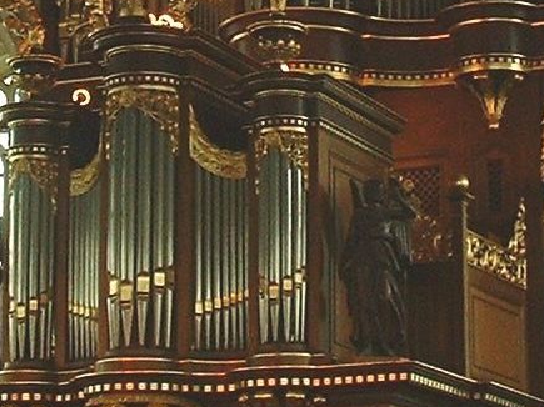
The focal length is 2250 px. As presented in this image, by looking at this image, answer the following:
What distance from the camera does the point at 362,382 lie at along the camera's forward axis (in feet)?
38.5

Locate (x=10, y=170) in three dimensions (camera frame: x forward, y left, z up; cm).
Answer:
(1302, 151, 19)

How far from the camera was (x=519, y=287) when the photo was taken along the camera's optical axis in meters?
13.6

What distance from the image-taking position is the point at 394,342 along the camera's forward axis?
40.6 feet

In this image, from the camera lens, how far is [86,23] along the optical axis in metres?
13.7

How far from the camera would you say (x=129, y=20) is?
40.8 ft

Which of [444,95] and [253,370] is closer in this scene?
[253,370]

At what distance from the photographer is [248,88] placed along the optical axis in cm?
1246

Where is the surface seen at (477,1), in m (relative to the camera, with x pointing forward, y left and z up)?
(13.47, -1.23, 1.21)

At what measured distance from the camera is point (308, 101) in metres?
12.3

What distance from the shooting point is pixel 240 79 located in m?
12.7

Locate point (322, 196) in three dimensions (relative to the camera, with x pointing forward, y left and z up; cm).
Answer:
(1225, -27, 4)

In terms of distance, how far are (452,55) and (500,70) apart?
360mm

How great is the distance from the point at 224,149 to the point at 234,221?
44 cm

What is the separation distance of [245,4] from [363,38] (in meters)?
0.77

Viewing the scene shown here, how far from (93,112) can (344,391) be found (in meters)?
2.41

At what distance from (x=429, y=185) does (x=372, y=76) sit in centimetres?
77

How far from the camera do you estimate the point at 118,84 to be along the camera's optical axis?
12.4 m

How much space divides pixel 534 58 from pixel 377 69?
0.97 m
